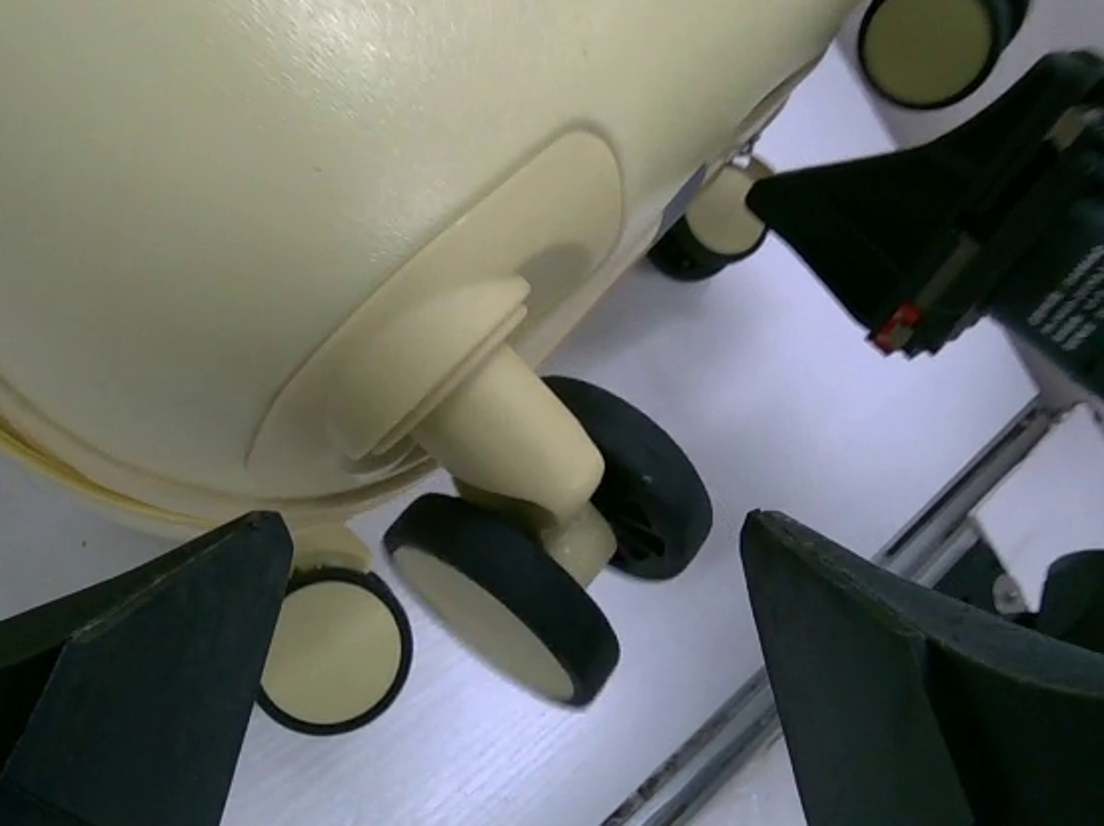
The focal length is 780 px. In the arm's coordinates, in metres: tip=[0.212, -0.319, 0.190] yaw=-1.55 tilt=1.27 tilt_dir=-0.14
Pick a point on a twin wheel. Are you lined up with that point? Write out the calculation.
Twin wheel: pixel (498, 591)
Going straight down, the gripper lands at: (510, 526)
Offset right in the image ≈ -0.002 m
Offset up in the image ≈ -0.013 m
Image right, in the arm's axes = (cos(yaw), sin(yaw)) = (cos(-1.55), sin(-1.55)) = (0.021, -1.000)
Image up, in the arm's axes = (-sin(yaw), cos(yaw)) = (1.000, 0.021)
Move = offset right × image right + offset up × image up = -0.002 × (0.021, -1.000) + (-0.013) × (1.000, 0.021) = (-0.013, 0.002) m
New position = tip + move = (0.212, -0.319) + (-0.013, 0.002) = (0.199, -0.317) m
Length of the move = √((-0.013)² + 0.002²) = 0.013 m
Lined up (within 0.02 m)? 0.013 < 0.02, so yes
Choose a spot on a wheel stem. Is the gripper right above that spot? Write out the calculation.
Wheel stem: pixel (508, 429)
Going straight down, the gripper lands at: (510, 526)
Offset right in the image ≈ -0.005 m
Offset up in the image ≈ 0.015 m
Image right, in the arm's axes = (cos(yaw), sin(yaw)) = (cos(-1.55), sin(-1.55)) = (0.021, -1.000)
Image up, in the arm's axes = (-sin(yaw), cos(yaw)) = (1.000, 0.021)
Move = offset right × image right + offset up × image up = -0.005 × (0.021, -1.000) + 0.015 × (1.000, 0.021) = (0.015, 0.005) m
New position = tip + move = (0.212, -0.319) + (0.015, 0.005) = (0.227, -0.314) m
Length of the move = √(0.015² + 0.005²) = 0.016 m
Lined up (within 0.02 m)? 0.016 < 0.02, so yes
